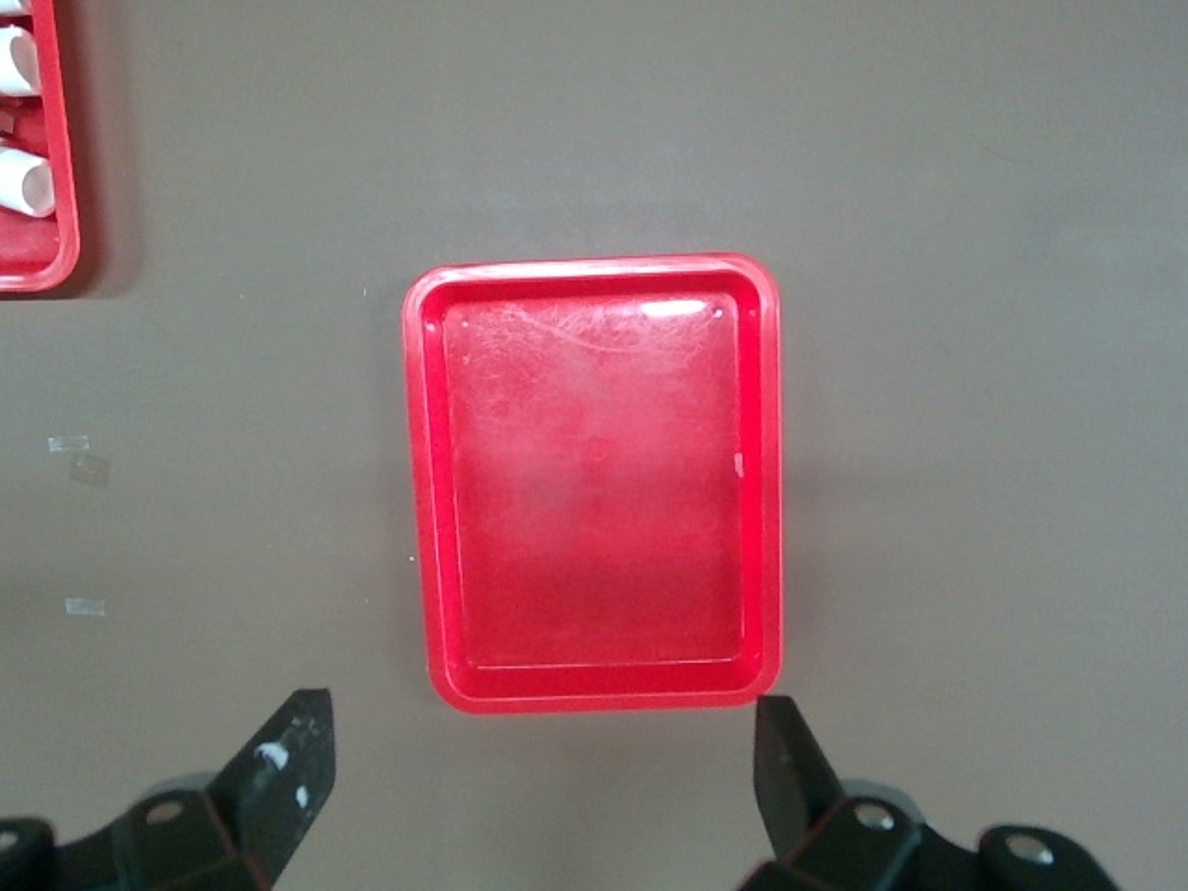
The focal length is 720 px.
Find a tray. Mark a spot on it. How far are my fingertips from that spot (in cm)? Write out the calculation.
Where the fingertips would meet: at (551, 710), depth ≈ 16.4 cm
Tray: at (596, 398), depth ≈ 53.8 cm
Forward = object depth − fingertip depth = 53.8 − 16.4 = 37.4 cm
Right of the fingertips ≈ 0.9 cm
Down from the fingertips ≈ -9.7 cm
Total distance = √(forward² + right² + down²) = √(37.4² + 0.9² + (-9.7)²) = 38.6 cm
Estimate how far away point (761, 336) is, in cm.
51.2
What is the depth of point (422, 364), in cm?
51.2
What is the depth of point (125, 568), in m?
0.564
